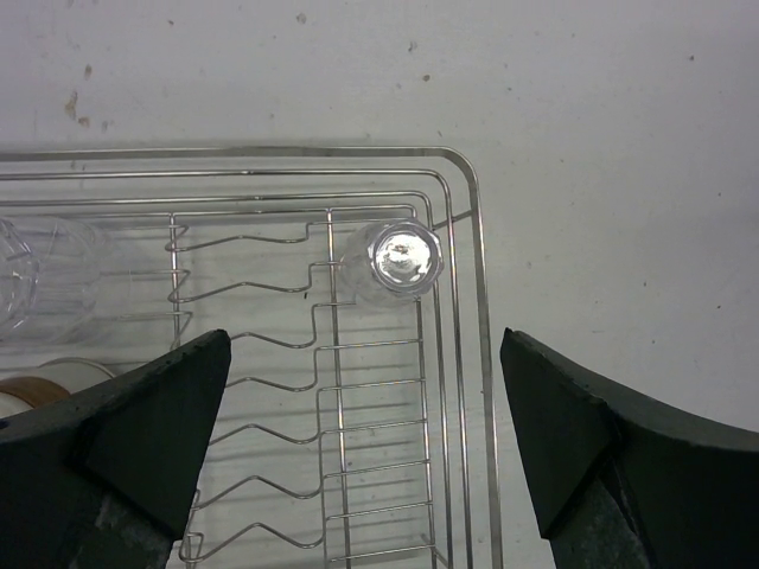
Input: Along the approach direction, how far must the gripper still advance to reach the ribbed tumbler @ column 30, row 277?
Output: 75 millimetres
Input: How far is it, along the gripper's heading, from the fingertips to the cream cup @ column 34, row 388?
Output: 44 millimetres
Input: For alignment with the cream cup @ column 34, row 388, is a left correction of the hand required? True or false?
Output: true
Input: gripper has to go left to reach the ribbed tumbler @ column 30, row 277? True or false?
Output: true
